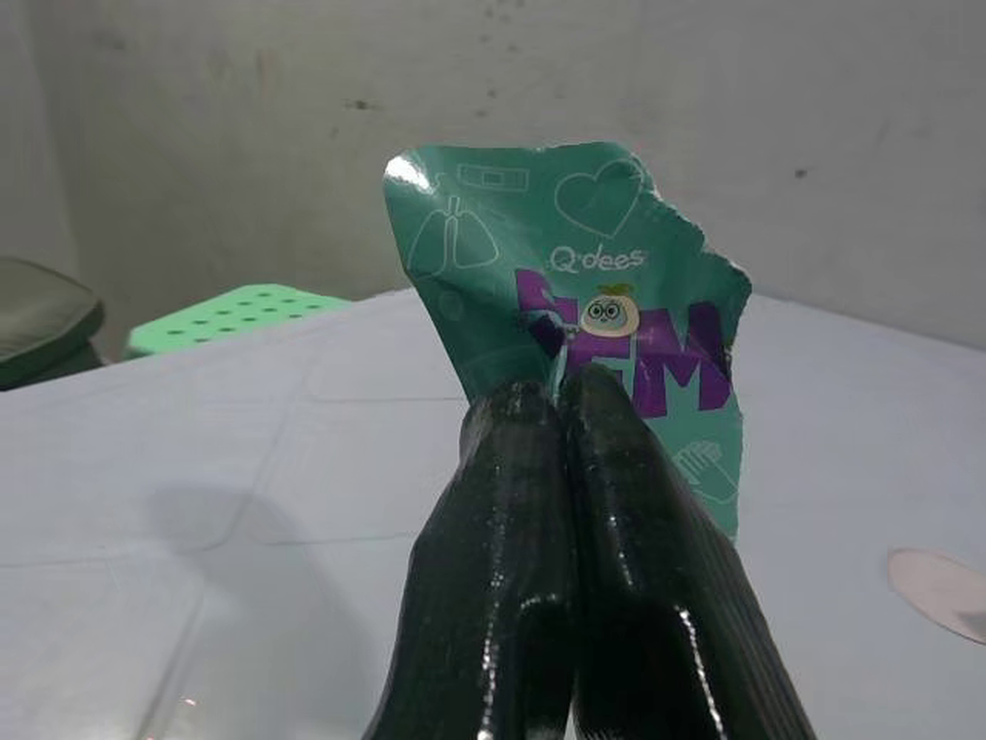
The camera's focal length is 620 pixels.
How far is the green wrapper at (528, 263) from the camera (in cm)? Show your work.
True span ~ 7.8 cm
Edges: (384, 187), (731, 370)
Apparent span = sqrt((731 - 384)**2 + (370 - 187)**2) = 392 px
Depth = focal length * true span / apparent span = 620 * 7.8 / 392 = 12.3 cm
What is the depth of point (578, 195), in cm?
12.8
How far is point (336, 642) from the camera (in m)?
0.190
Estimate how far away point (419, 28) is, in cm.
80.5
